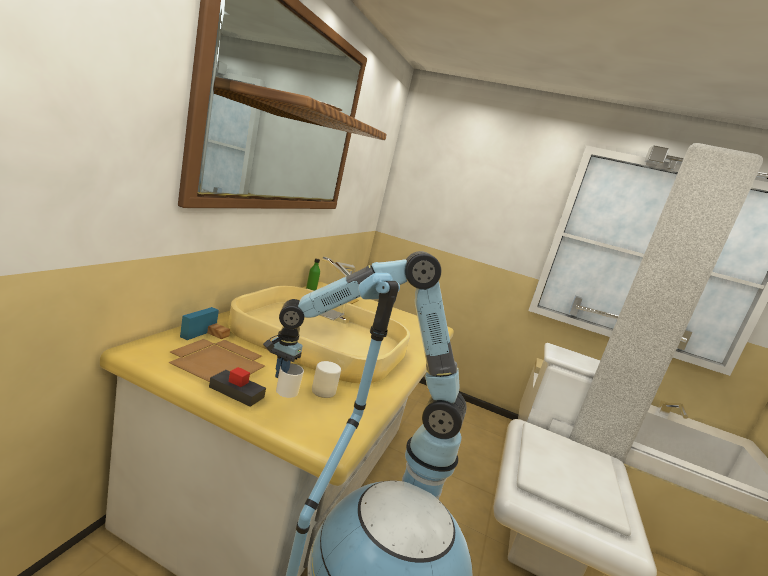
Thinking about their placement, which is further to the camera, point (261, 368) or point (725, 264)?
point (725, 264)

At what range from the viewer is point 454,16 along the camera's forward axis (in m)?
2.188

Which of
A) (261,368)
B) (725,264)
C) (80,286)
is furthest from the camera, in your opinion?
(725,264)

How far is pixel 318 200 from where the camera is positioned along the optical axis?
2.672m

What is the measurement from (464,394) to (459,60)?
103.43 inches

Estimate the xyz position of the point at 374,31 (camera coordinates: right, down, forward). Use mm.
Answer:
(-60, -1608, 2670)

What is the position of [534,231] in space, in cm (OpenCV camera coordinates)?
(117.7, -44.2, 333.0)

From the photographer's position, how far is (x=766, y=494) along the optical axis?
7.630 feet

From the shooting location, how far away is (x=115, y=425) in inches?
66.10

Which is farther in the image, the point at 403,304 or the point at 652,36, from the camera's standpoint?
the point at 403,304

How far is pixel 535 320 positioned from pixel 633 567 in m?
1.928

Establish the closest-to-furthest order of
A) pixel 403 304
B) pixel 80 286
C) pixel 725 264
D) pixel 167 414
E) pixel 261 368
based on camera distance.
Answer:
pixel 80 286
pixel 167 414
pixel 261 368
pixel 725 264
pixel 403 304

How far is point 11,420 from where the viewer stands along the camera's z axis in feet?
4.396

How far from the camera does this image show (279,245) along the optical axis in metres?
2.438

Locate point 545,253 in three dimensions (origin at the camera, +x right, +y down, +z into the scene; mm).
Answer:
(1262, -270, 3329)

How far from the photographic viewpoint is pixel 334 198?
2.823 m

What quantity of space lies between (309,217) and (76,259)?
1.427m

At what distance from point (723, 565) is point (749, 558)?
0.134m

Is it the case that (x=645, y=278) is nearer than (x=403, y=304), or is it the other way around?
(x=645, y=278)

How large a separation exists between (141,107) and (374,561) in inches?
62.47

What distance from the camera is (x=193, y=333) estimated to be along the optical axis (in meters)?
1.816

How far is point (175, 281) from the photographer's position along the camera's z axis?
1792mm

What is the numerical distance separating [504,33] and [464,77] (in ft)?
3.657
